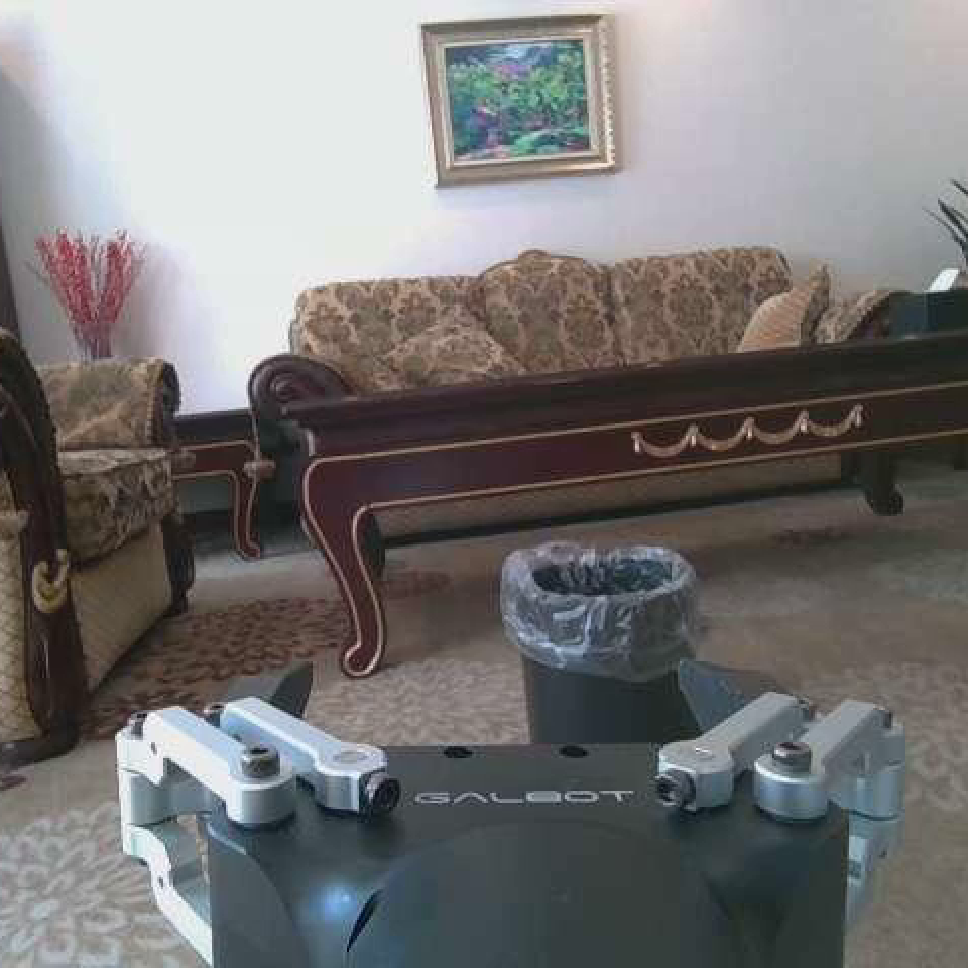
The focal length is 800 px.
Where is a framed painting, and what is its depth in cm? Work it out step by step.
Pixel: (519, 95)
Endpoints: (427, 105), (614, 91)
Span in the image = sqrt((614 - 427)^2 + (105 - 91)^2) = 188 px
Physical span ≈ 81.2 cm
Distance from the camera = focal length * physical span / span in the image = 800 * 81.2 / 188 = 345.5 cm
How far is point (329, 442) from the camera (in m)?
1.414
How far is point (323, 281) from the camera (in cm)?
341.1
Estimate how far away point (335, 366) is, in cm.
262.7
